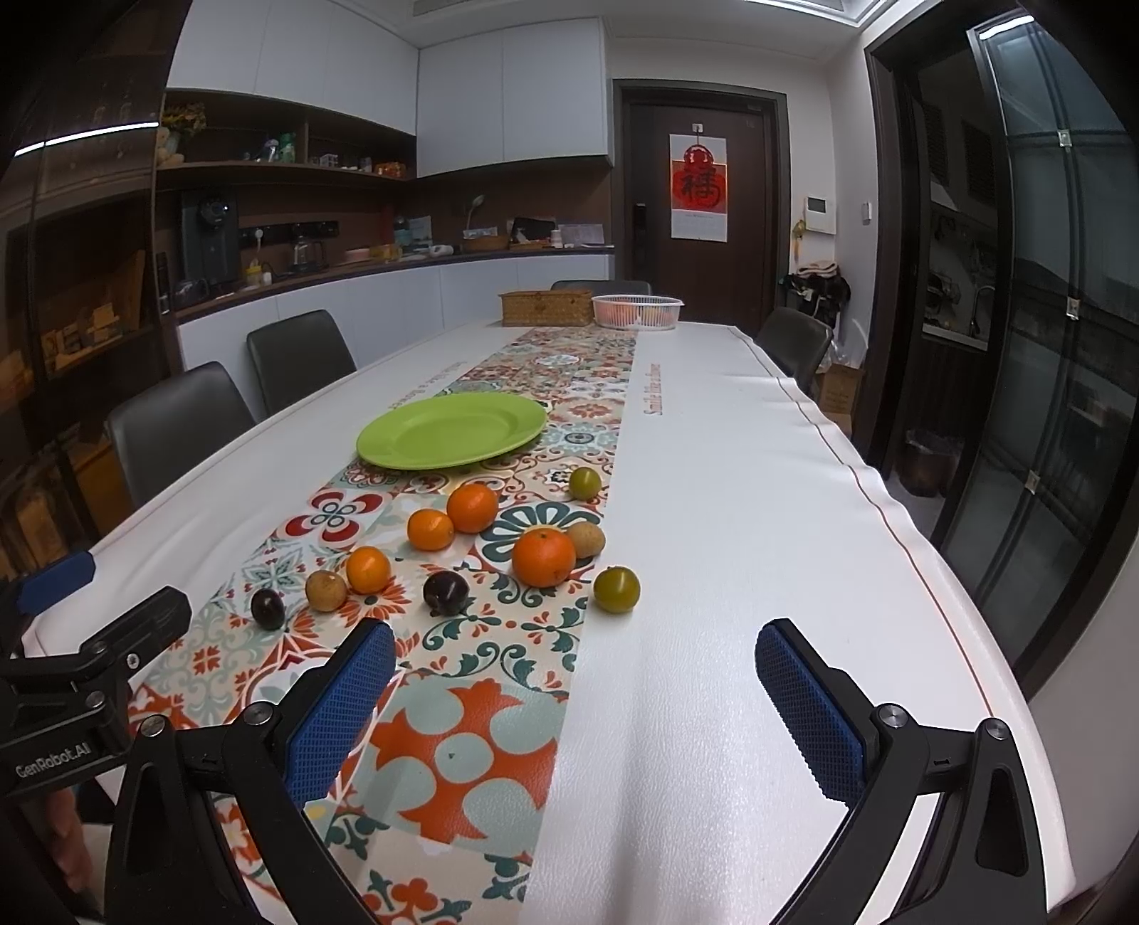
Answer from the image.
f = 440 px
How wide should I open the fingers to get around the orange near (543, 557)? around 4.0 cm
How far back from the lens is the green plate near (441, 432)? around 50.0 cm
